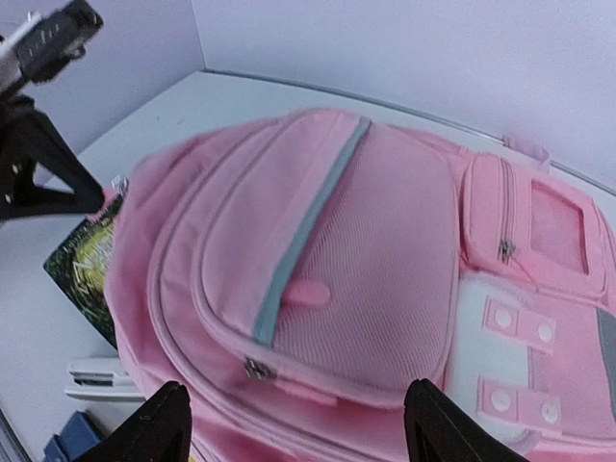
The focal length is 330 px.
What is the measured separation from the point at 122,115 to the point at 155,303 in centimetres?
62.3

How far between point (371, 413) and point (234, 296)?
86mm

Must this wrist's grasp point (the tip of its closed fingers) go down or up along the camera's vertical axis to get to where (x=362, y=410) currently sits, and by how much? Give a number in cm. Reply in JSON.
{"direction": "down", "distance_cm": 3.2}

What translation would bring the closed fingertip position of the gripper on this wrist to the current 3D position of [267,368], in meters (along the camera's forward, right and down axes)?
(0.048, -0.018, 0.011)

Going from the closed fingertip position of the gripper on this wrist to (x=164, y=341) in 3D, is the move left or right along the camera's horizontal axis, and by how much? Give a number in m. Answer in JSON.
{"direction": "left", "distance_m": 0.068}

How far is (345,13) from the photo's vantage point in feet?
1.609

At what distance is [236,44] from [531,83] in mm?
601

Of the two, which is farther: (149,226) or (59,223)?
(59,223)

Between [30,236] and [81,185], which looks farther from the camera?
[30,236]

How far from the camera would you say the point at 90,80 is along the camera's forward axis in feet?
1.674

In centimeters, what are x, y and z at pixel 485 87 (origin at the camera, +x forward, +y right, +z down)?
(45.0, 30.2, -23.6)

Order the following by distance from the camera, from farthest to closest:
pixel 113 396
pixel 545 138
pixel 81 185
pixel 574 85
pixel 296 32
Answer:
pixel 296 32
pixel 545 138
pixel 574 85
pixel 113 396
pixel 81 185

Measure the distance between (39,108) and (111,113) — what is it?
16.2cm

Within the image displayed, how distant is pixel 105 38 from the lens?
0.494 metres

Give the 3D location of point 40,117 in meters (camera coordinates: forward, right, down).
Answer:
(0.162, -0.171, -0.075)

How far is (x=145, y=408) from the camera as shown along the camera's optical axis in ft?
0.239

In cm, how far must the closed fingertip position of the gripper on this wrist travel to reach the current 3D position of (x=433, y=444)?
4.1

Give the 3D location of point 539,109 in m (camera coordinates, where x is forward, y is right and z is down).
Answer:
(0.417, 0.387, -0.199)

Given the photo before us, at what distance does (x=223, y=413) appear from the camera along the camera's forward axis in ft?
0.434

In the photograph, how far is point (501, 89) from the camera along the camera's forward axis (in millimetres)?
436

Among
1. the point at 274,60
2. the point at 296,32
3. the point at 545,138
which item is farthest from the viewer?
the point at 274,60

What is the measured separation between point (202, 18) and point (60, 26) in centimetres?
65.1

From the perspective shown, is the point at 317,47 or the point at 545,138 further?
the point at 317,47

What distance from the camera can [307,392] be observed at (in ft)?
0.459

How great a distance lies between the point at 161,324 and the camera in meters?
0.147

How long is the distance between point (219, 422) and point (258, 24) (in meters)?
0.689

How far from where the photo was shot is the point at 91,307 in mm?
308
